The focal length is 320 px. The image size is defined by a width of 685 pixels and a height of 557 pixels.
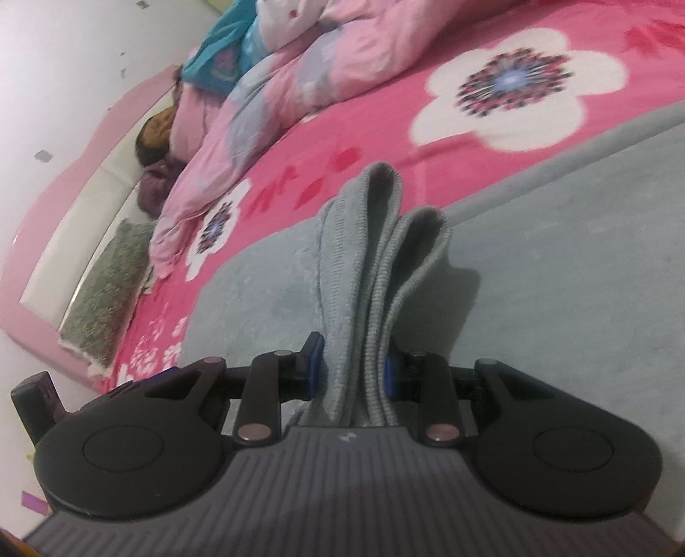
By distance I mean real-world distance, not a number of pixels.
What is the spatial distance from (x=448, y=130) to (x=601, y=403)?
275mm

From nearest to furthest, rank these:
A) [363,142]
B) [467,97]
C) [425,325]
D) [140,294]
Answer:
[425,325] → [467,97] → [363,142] → [140,294]

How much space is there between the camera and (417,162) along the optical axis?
29.4 centimetres

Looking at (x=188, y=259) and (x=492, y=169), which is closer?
(x=492, y=169)

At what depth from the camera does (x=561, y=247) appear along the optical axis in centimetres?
14.2

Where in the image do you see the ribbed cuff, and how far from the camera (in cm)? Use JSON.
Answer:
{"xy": [376, 256], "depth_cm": 12.1}

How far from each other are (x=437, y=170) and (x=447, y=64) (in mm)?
219

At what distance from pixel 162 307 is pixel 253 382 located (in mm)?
683

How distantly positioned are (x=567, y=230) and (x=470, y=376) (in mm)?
112

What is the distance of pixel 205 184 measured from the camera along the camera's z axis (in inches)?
27.29

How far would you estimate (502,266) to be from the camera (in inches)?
6.42

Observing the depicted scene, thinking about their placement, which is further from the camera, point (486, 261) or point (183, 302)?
point (183, 302)

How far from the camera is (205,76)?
0.71 m

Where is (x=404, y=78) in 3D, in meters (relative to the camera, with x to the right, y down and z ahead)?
(0.084, -0.275, 0.412)

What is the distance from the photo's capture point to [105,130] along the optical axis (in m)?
1.01

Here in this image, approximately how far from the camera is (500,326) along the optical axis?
5.84 inches

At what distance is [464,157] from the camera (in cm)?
25.3

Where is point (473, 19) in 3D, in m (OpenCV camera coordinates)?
(0.188, -0.365, 0.347)
